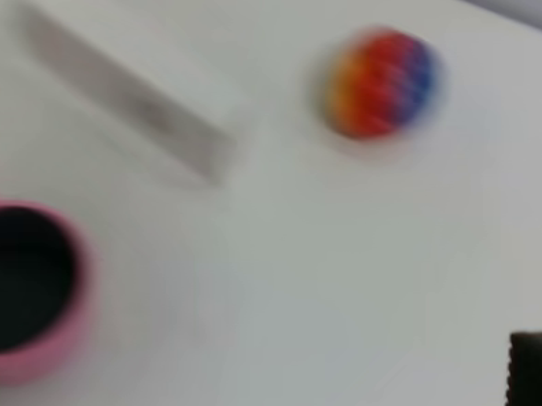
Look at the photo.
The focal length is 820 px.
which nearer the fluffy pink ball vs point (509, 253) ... not in this picture
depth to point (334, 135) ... 514 millimeters
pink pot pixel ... (2, 288)
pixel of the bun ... not in frame
